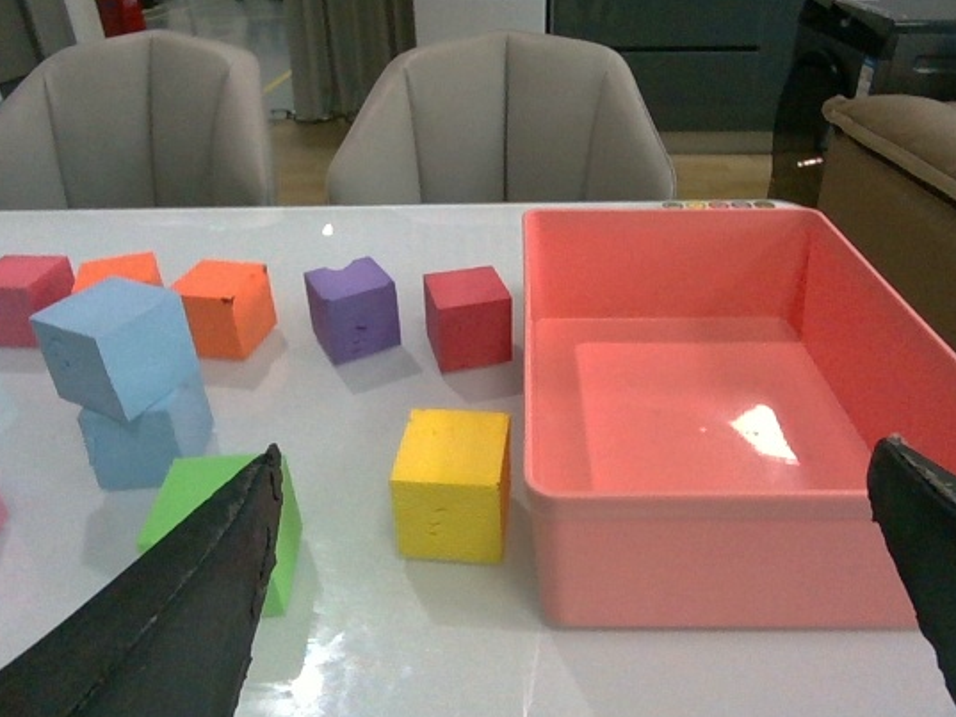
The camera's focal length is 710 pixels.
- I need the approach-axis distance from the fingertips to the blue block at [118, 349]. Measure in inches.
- 10.4 in
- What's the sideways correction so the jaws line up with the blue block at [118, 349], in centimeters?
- Left 22.4 cm
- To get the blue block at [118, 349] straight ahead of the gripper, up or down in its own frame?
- Down
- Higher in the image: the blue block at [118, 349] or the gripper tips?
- The blue block at [118, 349]
